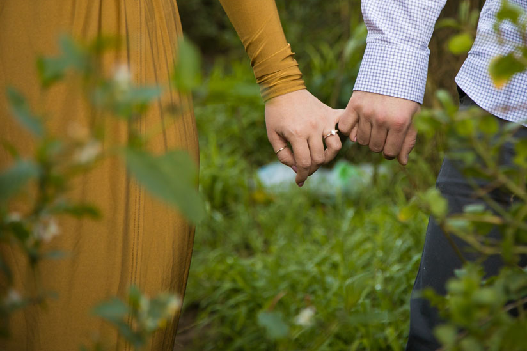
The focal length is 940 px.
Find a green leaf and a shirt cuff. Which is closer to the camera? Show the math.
Green leaf: at (169, 179), depth ≈ 71.5 cm
Shirt cuff: at (393, 71), depth ≈ 123.1 cm
Comparison: 71.5 < 123.1
Closer to the camera: green leaf
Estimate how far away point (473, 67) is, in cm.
120.4
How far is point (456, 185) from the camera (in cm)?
121.1
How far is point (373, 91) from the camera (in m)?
1.24
